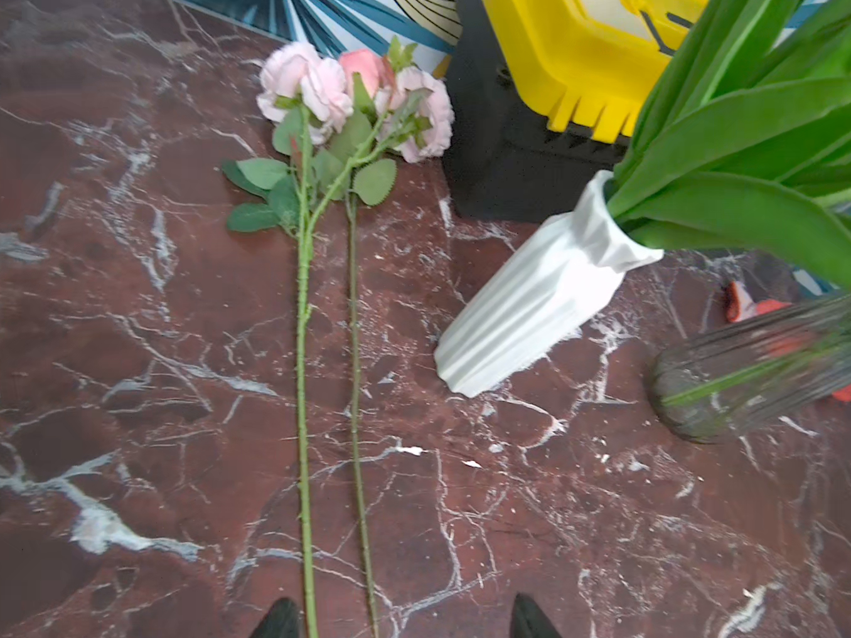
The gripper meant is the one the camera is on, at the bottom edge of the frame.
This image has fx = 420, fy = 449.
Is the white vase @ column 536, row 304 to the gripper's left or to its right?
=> Right.
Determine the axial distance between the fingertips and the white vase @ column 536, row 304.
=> 18.0 cm.
